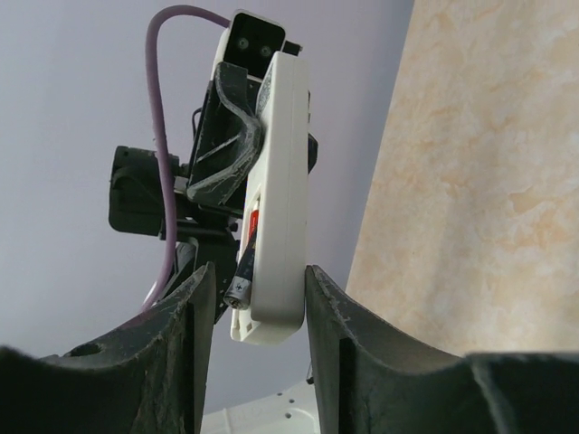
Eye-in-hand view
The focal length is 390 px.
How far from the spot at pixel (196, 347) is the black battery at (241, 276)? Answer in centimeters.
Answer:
4.8 cm.
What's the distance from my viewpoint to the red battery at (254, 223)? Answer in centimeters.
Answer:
16.6 cm.
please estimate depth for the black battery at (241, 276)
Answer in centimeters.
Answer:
15.0 cm.
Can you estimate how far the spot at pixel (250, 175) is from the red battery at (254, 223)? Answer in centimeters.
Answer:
3.7 cm.
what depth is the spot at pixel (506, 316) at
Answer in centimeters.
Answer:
44.3 cm.
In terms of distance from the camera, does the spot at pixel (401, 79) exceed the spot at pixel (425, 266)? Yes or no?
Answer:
Yes.
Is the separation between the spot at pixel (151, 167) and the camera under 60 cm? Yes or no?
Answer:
Yes.
